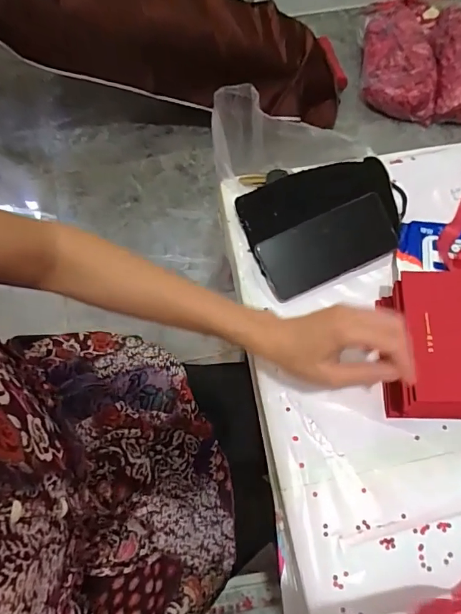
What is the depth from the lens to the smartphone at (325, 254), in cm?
52.5
